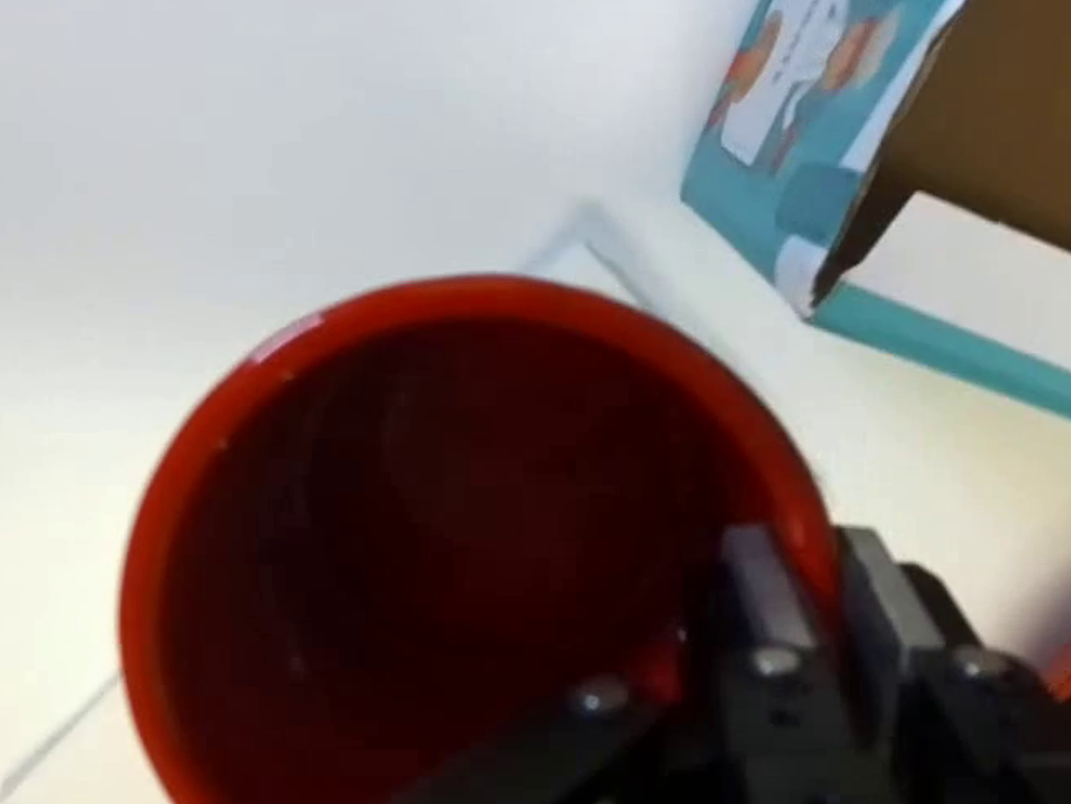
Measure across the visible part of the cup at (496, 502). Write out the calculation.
Physical size: about 9.2 cm
Edge pixels: (123, 675), (746, 388)
Size in the image = sqrt((746 - 123)^2 + (675 - 388)^2) = 686 px
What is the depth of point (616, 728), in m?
0.12
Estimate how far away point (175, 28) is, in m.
0.40
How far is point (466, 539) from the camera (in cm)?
23.8
